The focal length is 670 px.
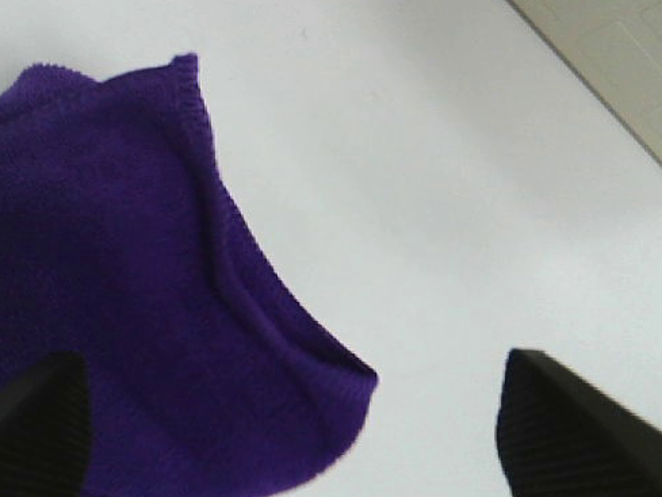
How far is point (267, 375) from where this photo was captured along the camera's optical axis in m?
0.213

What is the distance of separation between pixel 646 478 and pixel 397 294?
0.189 metres

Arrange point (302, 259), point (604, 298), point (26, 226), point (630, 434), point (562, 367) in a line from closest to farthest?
point (630, 434), point (562, 367), point (26, 226), point (302, 259), point (604, 298)

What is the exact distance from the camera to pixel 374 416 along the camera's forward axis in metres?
0.253

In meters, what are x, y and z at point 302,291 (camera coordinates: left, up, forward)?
(0.011, -0.016, 0.248)

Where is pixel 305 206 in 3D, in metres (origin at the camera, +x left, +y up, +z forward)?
(0.010, 0.016, 0.256)

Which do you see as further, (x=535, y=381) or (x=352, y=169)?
(x=352, y=169)

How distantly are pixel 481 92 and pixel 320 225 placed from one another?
0.376 ft

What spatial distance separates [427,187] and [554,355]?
0.311 feet

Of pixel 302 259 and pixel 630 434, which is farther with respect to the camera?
pixel 302 259

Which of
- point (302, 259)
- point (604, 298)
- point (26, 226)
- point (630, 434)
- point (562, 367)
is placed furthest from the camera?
point (604, 298)

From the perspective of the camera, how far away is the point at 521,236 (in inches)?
12.23

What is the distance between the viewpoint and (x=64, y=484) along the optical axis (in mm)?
107

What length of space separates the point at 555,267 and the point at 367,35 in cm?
13.7

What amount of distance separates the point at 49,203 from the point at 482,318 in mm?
181

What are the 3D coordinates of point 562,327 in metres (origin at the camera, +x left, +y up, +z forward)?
(-0.104, -0.035, 0.312)

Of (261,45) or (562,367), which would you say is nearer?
(562,367)

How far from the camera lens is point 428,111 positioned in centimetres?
29.8

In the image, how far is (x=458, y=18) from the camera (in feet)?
1.046

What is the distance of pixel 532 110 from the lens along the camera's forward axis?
1.088 ft

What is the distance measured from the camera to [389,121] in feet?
0.935

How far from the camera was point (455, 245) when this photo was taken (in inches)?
11.41

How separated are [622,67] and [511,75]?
55 mm
